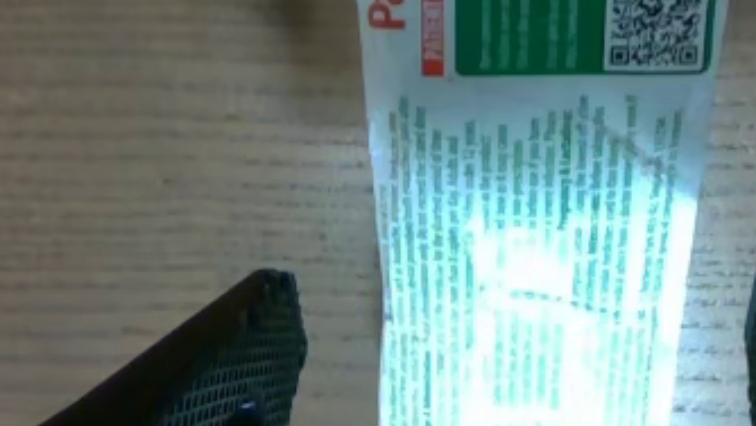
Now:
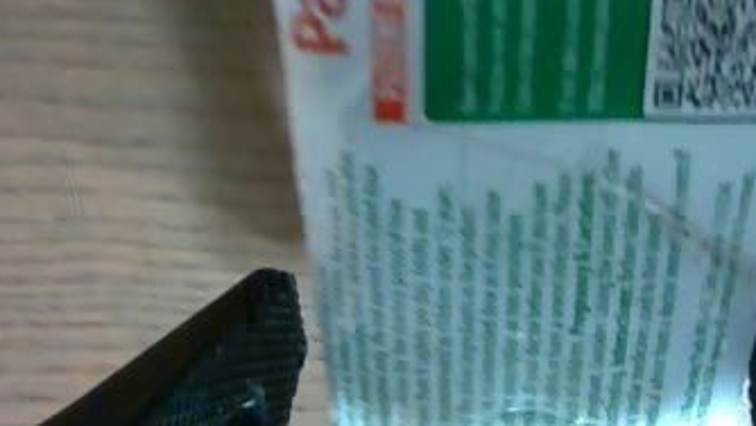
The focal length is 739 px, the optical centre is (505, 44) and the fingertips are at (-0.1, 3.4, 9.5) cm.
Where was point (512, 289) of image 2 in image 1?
[516, 195]
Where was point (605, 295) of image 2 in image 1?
[581, 200]
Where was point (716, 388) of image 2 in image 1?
[664, 276]
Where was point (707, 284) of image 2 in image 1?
[653, 193]
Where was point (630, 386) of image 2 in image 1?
[601, 270]
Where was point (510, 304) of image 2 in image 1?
[515, 207]
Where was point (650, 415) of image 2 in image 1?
[617, 295]
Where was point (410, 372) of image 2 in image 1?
[445, 260]
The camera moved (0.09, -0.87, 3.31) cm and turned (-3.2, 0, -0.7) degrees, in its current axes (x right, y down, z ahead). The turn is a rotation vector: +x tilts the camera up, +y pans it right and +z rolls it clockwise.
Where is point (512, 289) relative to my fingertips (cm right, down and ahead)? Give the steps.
Same point in image 1: (516, 195)
Lens distortion: small
Corrected for the turn = (516, 195) rotated by (3.2, 0, 0.7) degrees = (514, 153)
Disparity in y = 153 - 289 = -136 px
Pixels from centre = 153 - 44 = 109 px
Depth = (focal length * move down - pixels from centre * move ahead) / disparity = (739 * (-0.87) - 109 * 3.31) / (-136) = (-642.93 - 360.79) / (-136) = -1003.72 / (-136) = 7.4 cm
Right of the camera = (x - centre x) * depth / focal length = (512 - 505) * 7.4 / 739 = 0.1 cm
Down from the camera = (y - centre y) * depth / focal length = (289 - 44) * 7.4 / 739 = 2.5 cm
Offset = (right, down, depth) - fingertips = (0.1, 2.5, 7.4) - (-0.1, 3.4, 9.5) = (0.2, -0.9, -2.1) cm
Would the fingertips close on that exact spot? maybe
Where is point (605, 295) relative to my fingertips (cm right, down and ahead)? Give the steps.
Same point in image 1: (581, 200)
Lens distortion: small
Corrected for the turn = (581, 200) rotated by (3.2, 0, 0.7) degrees = (579, 158)
Disparity in y = 158 - 295 = -137 px
Pixels from centre = 158 - 44 = 114 px
Depth = (focal length * move down - pixels from centre * move ahead) / disparity = (739 * (-0.87) - 114 * 3.31) / (-137) = (-642.93 - 377.34) / (-137) = -1020.27 / (-137) = 7.4 cm
Right of the camera = (x - centre x) * depth / focal length = (605 - 505) * 7.4 / 739 = 1.0 cm
Down from the camera = (y - centre y) * depth / focal length = (295 - 44) * 7.4 / 739 = 2.5 cm
Offset = (right, down, depth) - fingertips = (1.0, 2.5, 7.4) - (-0.1, 3.4, 9.5) = (1.1, -0.9, -2.1) cm
Would the fingertips close on that exact spot? maybe
